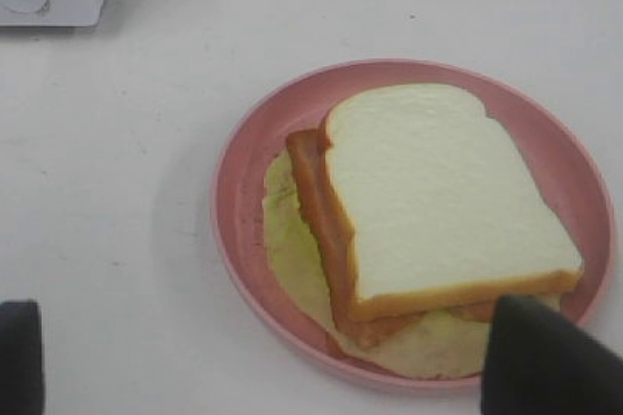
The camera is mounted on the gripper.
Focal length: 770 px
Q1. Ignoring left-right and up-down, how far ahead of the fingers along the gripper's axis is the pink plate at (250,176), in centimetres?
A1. The approach-axis offset between the TCP and the pink plate at (250,176) is 30.0 centimetres.

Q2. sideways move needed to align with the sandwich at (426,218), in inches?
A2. Relative to the jaws, the side-to-side position of the sandwich at (426,218) is 3.2 inches to the right.

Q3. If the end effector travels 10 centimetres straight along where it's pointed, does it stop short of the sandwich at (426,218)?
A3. Yes.

